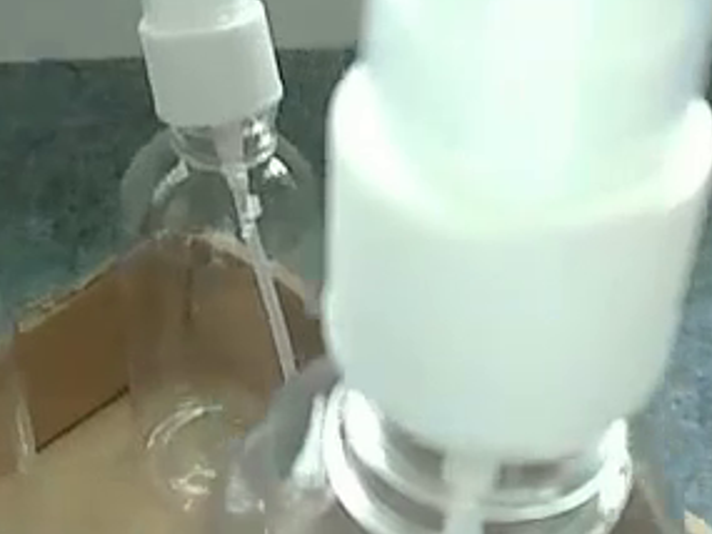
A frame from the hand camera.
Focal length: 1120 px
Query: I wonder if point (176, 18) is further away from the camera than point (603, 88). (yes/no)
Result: Yes.
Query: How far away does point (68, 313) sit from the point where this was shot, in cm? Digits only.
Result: 26.2
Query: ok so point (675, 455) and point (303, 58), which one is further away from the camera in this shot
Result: point (303, 58)
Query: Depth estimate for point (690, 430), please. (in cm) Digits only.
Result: 30.7
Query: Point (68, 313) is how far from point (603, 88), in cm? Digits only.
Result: 21.2
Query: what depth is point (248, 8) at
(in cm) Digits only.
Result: 20.0
